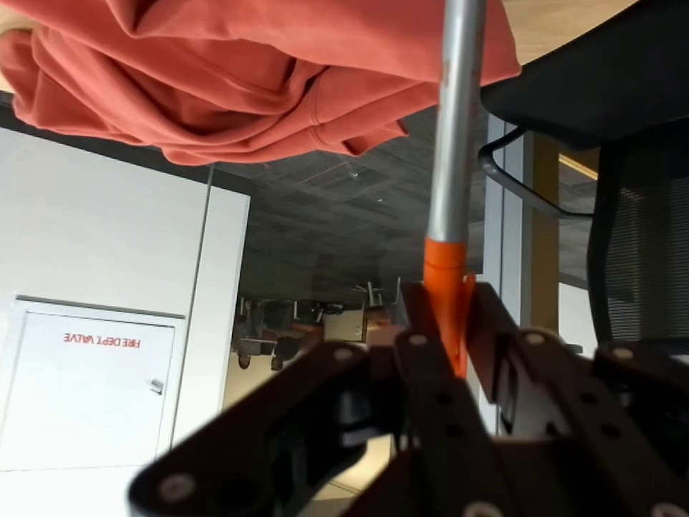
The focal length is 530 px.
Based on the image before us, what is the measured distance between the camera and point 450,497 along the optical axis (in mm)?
72

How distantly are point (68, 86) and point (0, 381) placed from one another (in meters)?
2.225

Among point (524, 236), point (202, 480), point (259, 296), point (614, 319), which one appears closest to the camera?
point (202, 480)

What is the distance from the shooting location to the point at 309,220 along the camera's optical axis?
373.2 centimetres

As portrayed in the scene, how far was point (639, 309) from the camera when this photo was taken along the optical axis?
1.136 meters

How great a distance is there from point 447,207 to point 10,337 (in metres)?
2.555

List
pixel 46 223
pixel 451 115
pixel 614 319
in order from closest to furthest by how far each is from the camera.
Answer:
pixel 451 115, pixel 614 319, pixel 46 223

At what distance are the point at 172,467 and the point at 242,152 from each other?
0.414 meters

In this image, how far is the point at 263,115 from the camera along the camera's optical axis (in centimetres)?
44.4

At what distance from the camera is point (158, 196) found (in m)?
2.702

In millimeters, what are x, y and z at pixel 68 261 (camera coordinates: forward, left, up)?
(2401, 1252, -11)

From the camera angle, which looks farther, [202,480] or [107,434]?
[107,434]

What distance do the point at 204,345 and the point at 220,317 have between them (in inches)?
6.80

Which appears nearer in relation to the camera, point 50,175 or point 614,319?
point 614,319

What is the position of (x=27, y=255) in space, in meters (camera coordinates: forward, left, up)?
(2.298, 1.375, 0.011)

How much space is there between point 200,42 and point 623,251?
1065 millimetres

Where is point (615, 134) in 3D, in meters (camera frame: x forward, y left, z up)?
(1.149, -0.592, 0.271)

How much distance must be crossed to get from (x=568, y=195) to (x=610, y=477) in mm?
3167

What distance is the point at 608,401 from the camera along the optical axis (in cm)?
9.6

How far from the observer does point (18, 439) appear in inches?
87.65

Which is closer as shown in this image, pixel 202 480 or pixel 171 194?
pixel 202 480

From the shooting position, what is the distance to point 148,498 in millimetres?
79

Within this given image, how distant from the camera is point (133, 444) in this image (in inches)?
99.60
